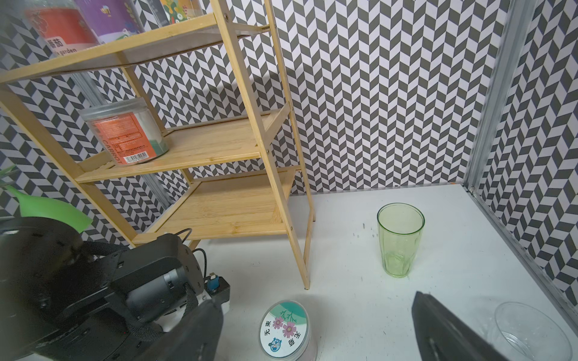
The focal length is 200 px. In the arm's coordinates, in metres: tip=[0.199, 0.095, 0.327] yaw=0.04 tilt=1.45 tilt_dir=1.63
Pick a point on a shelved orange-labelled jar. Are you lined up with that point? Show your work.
Shelved orange-labelled jar: pixel (125, 137)
Where the gripper would land if it went straight down: below the image
Offset right in the image: about -0.279 m
Offset up in the image: about 0.248 m
Image right, in the arm's axes = (cos(yaw), sin(yaw)) = (cos(0.04), sin(0.04)) = (0.999, 0.040)
Image up, in the arm's axes = (-sin(yaw), cos(yaw)) = (-0.040, 0.999)
Move = offset right * image right + offset up * image up = -0.279 * (0.999, 0.040) + 0.248 * (-0.040, 0.999) = (-0.289, 0.237) m
New position = tip + move = (0.199, 0.095) + (-0.289, 0.237) = (-0.090, 0.332) m
Distance to move = sqrt((-0.289)^2 + 0.237^2) = 0.374 m
Lined up (within 0.02 m)? 0.374 >= 0.02, so no
